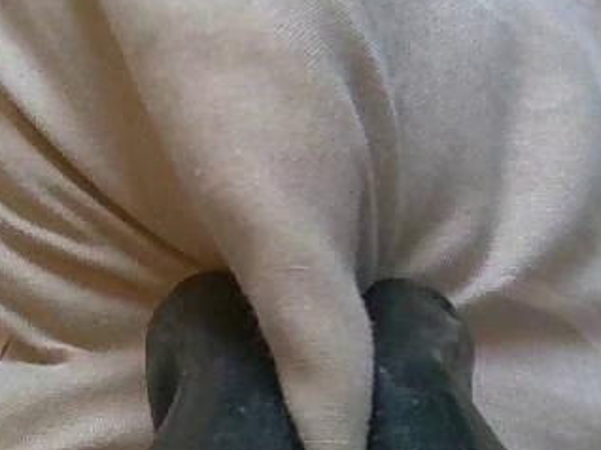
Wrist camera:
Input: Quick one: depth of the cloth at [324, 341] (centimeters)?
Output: 6.5
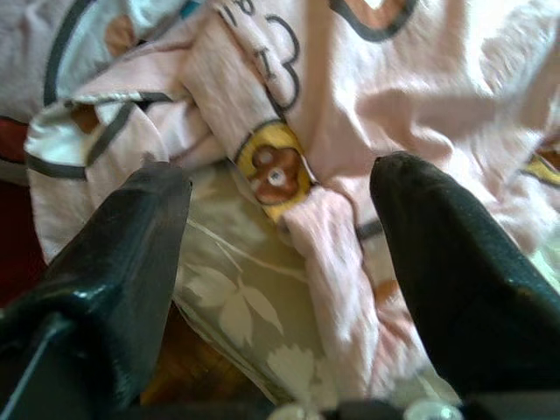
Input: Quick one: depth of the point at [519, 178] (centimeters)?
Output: 24.0
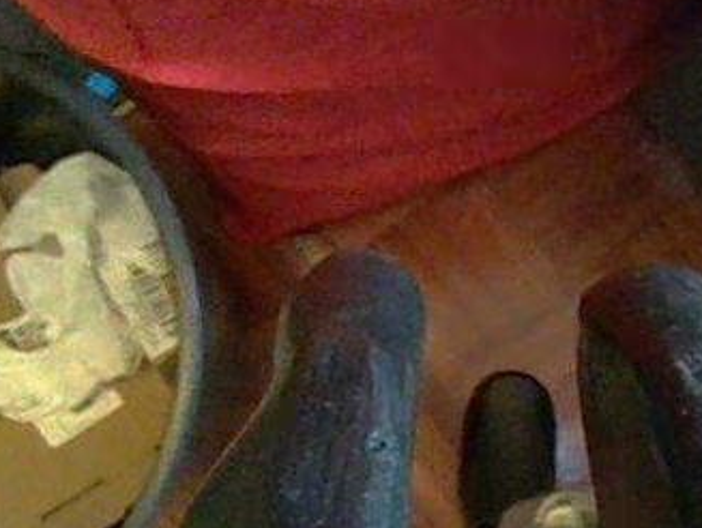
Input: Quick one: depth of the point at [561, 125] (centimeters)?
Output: 59.5
